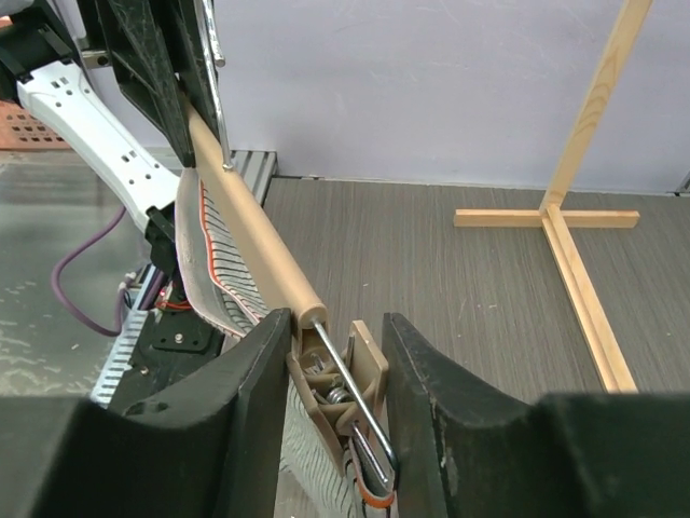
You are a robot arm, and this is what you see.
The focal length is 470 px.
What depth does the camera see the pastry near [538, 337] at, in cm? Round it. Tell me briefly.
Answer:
I don't see any pastry in this image.
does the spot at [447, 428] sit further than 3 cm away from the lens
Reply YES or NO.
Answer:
YES
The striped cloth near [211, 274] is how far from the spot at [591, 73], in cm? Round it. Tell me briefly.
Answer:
They're about 68 cm apart.
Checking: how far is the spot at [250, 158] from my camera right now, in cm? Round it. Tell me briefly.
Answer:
Estimated at 81 cm.
